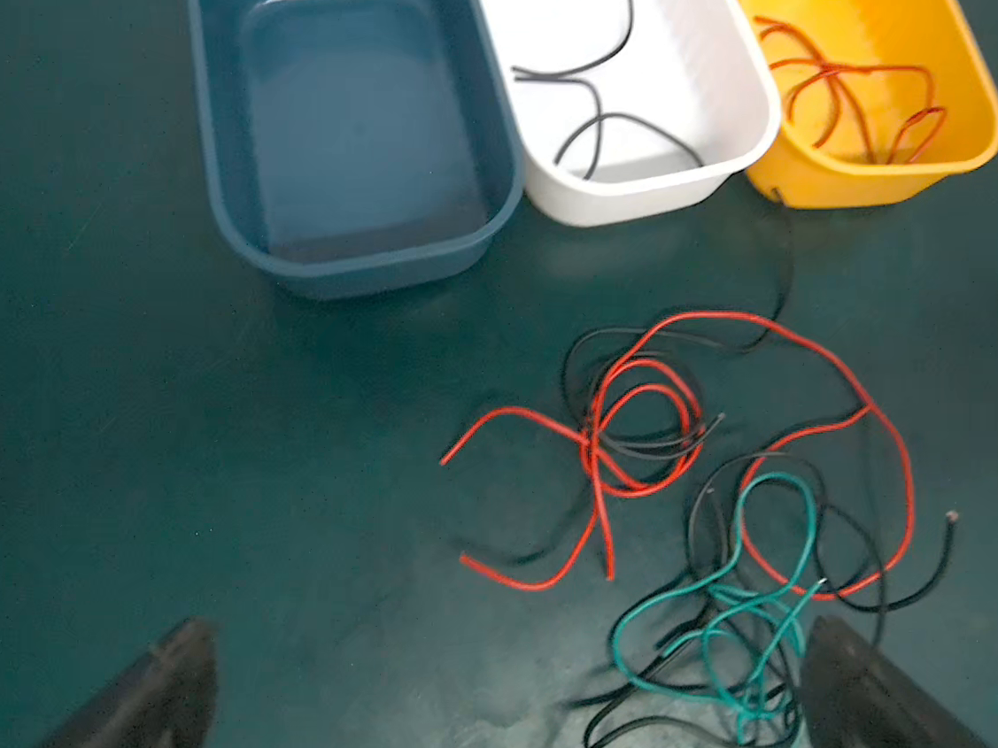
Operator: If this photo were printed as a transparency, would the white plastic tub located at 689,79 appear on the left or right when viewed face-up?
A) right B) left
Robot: A
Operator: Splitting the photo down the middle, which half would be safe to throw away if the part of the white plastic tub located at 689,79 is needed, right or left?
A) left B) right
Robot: A
